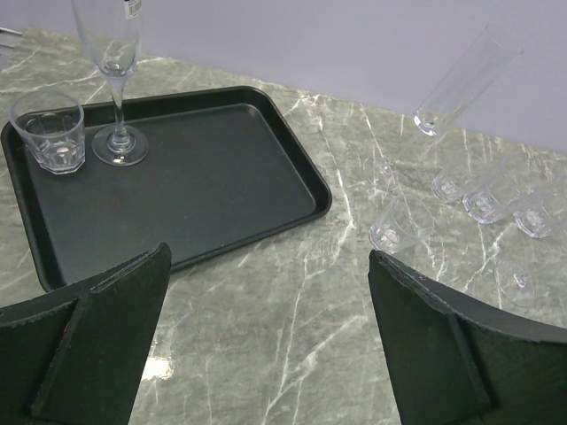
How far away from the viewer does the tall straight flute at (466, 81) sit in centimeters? 39.8 cm
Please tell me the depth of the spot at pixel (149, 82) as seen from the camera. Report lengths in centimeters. 50.3 cm
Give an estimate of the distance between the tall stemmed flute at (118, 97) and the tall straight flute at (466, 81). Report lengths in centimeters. 39.1 cm
